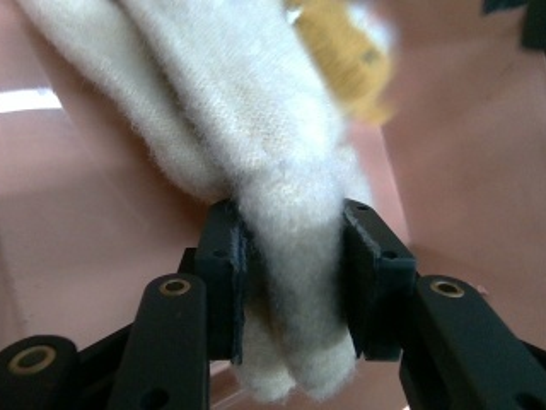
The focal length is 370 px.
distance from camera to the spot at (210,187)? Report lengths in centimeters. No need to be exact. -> It's roughly 9 centimeters from the lens.
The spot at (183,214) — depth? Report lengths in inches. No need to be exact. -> Roughly 6 inches from the viewpoint.
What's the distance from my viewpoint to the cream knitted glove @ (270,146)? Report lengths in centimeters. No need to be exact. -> Depth: 9 centimeters.
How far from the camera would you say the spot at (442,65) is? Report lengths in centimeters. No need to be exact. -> About 17 centimeters from the camera.
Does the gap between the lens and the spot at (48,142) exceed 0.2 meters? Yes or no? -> no
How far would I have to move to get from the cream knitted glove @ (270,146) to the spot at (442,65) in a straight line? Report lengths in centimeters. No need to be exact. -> Around 12 centimeters, point to point.
